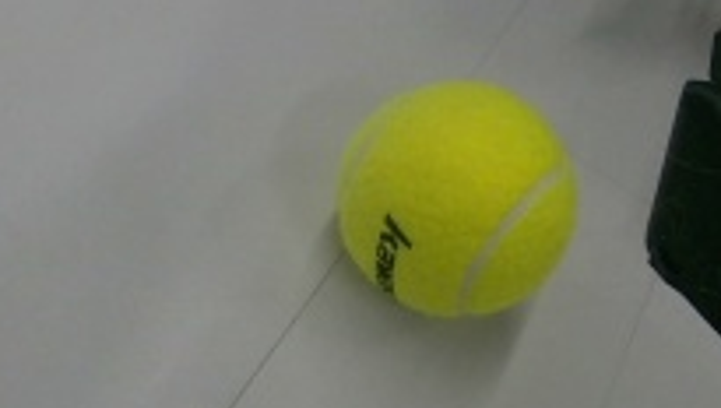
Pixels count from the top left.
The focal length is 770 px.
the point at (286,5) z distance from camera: 28.9 centimeters
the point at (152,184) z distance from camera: 23.2 centimeters
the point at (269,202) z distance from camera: 24.4 centimeters
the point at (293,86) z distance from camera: 27.1 centimeters
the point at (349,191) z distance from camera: 21.3 centimeters
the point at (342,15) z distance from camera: 29.6 centimeters
